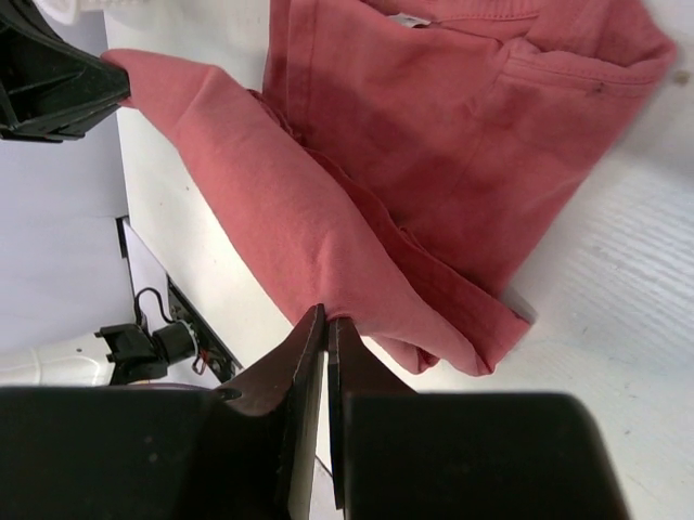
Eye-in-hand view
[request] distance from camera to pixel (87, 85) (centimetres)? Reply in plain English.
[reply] The distance between the lens and pixel (87, 85) is 27.9 cm.
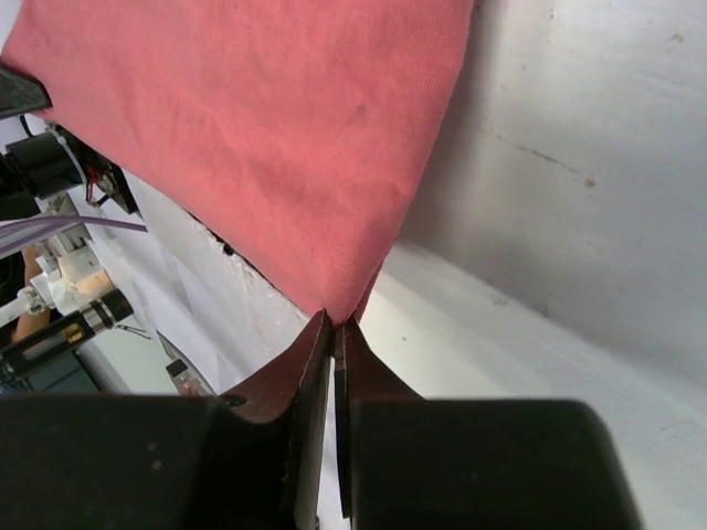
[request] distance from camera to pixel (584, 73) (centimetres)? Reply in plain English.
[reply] The distance between the lens and pixel (584, 73) is 9.8 cm.
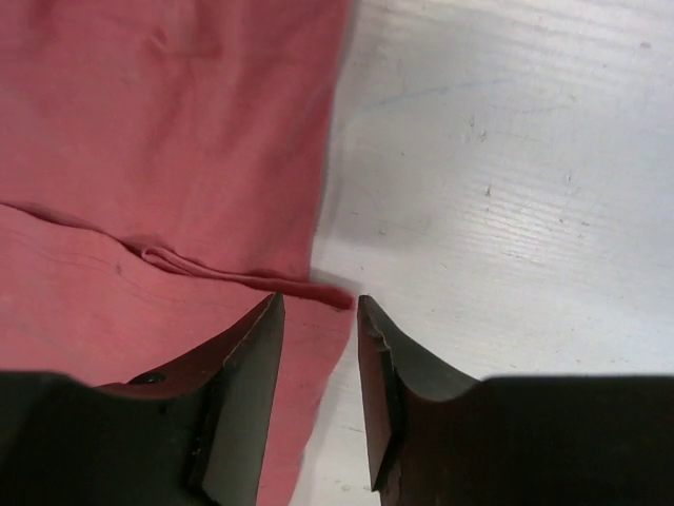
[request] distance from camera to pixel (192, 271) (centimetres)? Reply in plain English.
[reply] The distance between the lens and pixel (192, 271) is 20.5 cm.
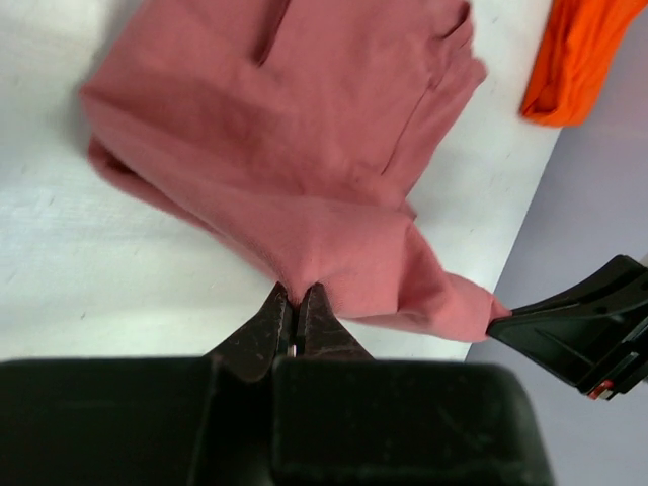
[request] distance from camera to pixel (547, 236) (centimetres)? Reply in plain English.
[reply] The distance between the lens and pixel (547, 236) is 69.1 cm.
